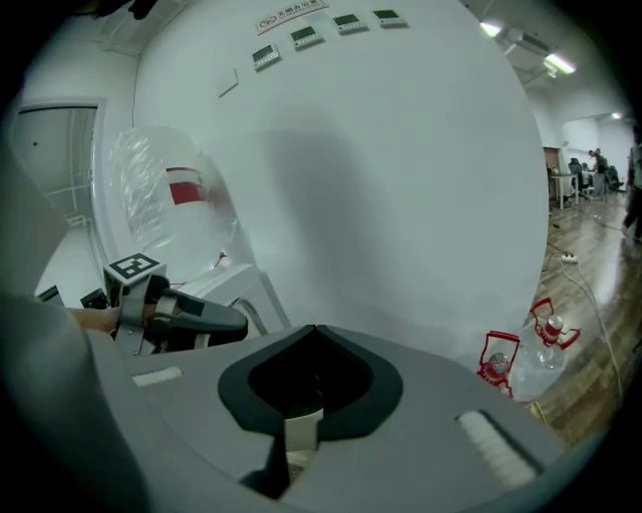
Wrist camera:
[INFO] the surface at (269,265) vs the surface at (279,139) closest: The surface at (279,139)
[INFO] camera range to the surface at (394,244): 0.345 m
[INFO] the surface at (380,286) to the surface at (394,244) dist: 0.120 m
[INFO] estimated depth of the surface at (457,252): 0.306 m
[INFO] depth of the surface at (432,317): 0.386 m
[INFO] distance from camera to the surface at (380,286): 0.393 m
